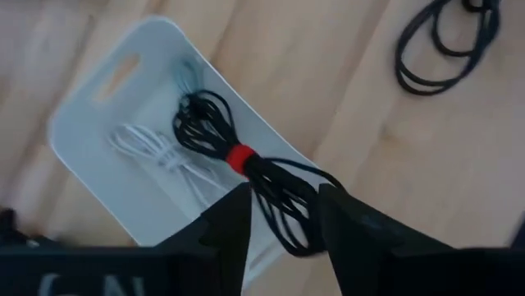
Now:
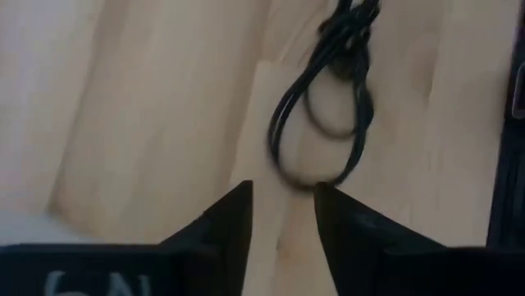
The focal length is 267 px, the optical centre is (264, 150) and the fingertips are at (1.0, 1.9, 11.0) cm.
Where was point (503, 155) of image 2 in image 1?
out of view
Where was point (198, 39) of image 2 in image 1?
out of view
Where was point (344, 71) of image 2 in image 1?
[474, 3]
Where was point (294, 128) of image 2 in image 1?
[415, 46]
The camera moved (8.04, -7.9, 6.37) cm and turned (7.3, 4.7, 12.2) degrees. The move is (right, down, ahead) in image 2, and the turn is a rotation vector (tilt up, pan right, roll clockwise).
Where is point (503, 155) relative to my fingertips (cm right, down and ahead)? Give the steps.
Match in image 1: out of view, so can't triangulate
Depth ≈ 20.1 cm
Right of the camera ≈ 18.3 cm
Down from the camera ≈ 0.4 cm
From the fingertips = (right, down, depth) − fingertips = (18.3, 0.4, 20.1) − (1.0, 1.9, 11.0) = (17.3, -1.5, 9.1) cm
Between the fingers? no
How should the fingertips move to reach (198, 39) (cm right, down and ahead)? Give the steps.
Match in image 1: out of view, so can't triangulate
Depth ≈ 22.4 cm
Right of the camera = (x − centre x) × depth ÷ focal length = (198 − 264) × 22.4 ÷ 267 = -5.5 cm
Down from the camera = (y − centre y) × depth ÷ focal length = (39 − 150) × 22.4 ÷ 267 = -9.3 cm
From the fingertips = (right, down, depth) − fingertips = (-5.5, -9.3, 22.4) − (1.0, 1.9, 11.0) = (-6.5, -11.2, 11.4) cm
Between the fingers? no
